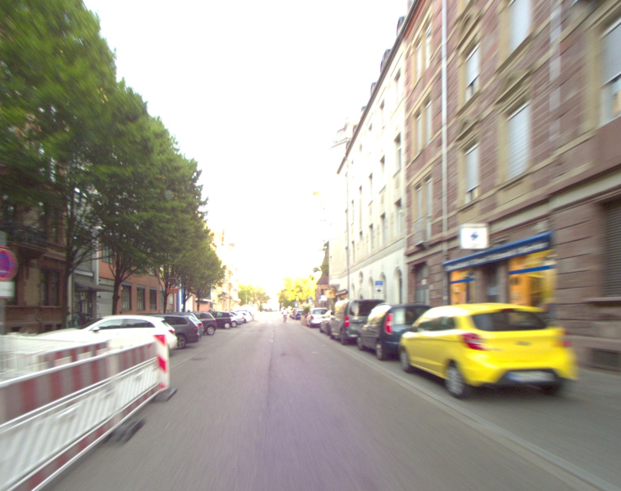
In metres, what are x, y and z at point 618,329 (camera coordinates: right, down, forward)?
(5.94, 1.69, 7.69)

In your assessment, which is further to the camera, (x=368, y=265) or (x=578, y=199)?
(x=368, y=265)

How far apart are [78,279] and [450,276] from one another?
23.0 m

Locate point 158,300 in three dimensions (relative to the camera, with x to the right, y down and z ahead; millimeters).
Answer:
(-17109, 6119, 39611)

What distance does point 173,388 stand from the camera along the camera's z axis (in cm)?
757

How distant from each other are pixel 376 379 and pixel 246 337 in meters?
15.1

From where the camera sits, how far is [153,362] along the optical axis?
612cm

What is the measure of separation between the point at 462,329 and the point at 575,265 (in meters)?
4.31

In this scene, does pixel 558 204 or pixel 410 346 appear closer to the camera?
pixel 410 346

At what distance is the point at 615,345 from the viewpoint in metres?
7.68

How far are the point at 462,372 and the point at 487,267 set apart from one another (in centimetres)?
814

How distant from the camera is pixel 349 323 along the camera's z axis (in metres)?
14.7

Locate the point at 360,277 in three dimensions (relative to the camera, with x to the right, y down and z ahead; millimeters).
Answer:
(3943, 2722, 30728)

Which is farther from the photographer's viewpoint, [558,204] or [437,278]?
[437,278]

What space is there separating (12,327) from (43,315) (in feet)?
9.90

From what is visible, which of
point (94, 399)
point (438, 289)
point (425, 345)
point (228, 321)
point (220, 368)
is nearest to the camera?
point (94, 399)

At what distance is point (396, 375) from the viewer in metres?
8.84

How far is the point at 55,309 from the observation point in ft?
66.6

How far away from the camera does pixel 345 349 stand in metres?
14.2

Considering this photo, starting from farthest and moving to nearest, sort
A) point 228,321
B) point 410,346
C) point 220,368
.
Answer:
point 228,321
point 220,368
point 410,346

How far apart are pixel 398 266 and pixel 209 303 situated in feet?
183

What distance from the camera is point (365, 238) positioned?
95.7 feet

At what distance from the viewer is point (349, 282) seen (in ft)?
114
